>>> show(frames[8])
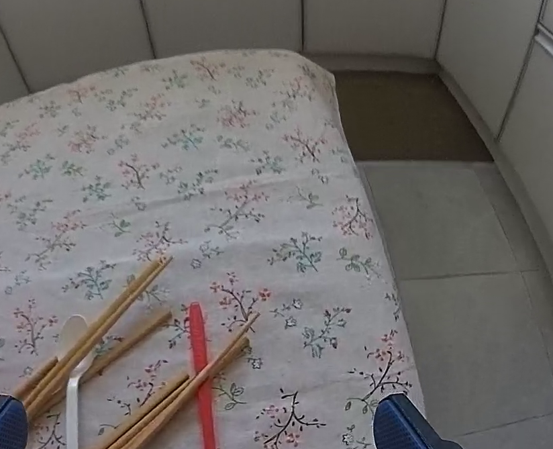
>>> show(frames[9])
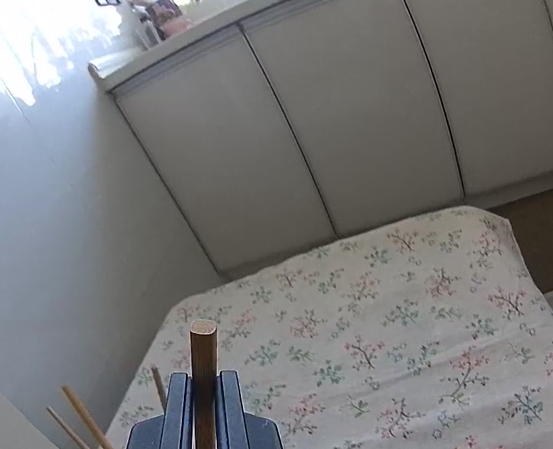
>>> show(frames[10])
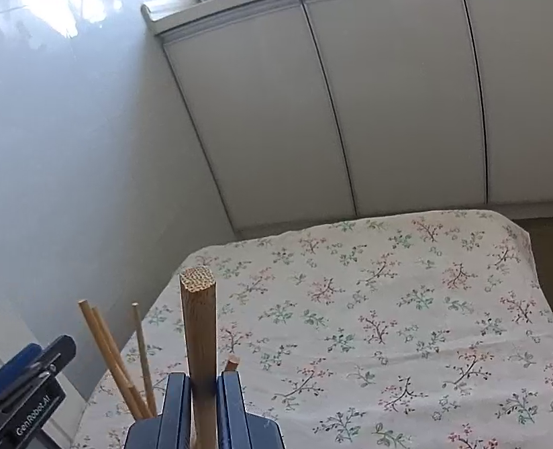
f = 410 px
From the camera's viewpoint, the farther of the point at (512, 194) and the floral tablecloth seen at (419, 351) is the point at (512, 194).
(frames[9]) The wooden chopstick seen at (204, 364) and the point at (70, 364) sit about 0.66 meters from each other.
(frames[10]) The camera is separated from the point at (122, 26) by 0.89 meters.
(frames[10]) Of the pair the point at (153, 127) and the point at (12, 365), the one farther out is the point at (153, 127).
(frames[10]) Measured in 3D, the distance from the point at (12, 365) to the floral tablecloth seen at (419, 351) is 0.44 meters.
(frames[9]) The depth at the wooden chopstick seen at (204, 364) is 0.11 meters.
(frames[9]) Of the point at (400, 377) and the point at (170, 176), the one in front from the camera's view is the point at (400, 377).
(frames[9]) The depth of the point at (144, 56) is 0.98 meters.
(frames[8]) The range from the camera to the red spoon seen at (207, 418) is 0.29 meters.
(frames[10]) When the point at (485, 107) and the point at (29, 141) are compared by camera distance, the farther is the point at (485, 107).
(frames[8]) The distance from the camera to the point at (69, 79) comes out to 1.05 meters.
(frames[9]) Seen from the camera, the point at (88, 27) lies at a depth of 1.05 meters.
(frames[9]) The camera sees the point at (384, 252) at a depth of 0.64 meters.
